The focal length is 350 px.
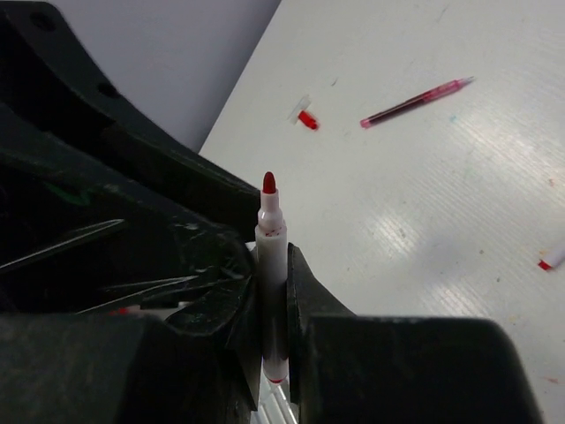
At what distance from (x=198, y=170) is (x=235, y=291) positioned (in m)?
0.045

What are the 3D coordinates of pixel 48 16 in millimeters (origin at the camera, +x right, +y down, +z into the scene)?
(-87, -71, 125)

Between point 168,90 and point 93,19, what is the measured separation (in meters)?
0.155

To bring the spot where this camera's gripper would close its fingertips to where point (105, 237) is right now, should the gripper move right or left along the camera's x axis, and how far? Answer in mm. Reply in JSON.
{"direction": "left", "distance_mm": 46}

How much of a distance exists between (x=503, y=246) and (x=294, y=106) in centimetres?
33.2

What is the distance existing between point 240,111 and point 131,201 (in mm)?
550

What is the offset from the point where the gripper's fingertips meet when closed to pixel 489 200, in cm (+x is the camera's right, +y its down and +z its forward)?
(18.0, -2.7, 15.0)

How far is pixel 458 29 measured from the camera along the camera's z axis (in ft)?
1.122

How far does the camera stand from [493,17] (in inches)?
12.61

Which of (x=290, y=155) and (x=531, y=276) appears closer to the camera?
(x=531, y=276)

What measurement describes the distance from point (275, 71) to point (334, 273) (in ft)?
1.099

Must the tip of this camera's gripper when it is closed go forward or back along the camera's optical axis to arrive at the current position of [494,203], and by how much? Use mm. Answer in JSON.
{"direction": "forward", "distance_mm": 147}

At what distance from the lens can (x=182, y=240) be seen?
3.72 inches

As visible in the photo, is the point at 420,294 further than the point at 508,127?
Yes

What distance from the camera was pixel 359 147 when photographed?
1.345 ft

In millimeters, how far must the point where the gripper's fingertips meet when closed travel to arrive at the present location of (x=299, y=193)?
326

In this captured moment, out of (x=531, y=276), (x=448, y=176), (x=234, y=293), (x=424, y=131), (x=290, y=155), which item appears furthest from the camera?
(x=290, y=155)

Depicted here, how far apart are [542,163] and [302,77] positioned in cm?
33.2

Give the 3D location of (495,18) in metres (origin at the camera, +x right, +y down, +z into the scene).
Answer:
(0.192, -0.177, 0.318)

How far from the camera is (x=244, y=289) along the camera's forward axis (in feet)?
0.309

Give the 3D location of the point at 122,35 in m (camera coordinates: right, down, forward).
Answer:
(-0.264, -0.276, 0.544)

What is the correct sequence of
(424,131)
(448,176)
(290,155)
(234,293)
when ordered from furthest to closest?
(290,155) → (424,131) → (448,176) → (234,293)

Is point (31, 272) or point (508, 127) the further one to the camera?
point (508, 127)

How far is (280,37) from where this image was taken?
557 millimetres

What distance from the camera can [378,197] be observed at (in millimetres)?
382

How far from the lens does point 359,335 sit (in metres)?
0.033

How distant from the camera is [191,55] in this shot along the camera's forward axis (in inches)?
23.98
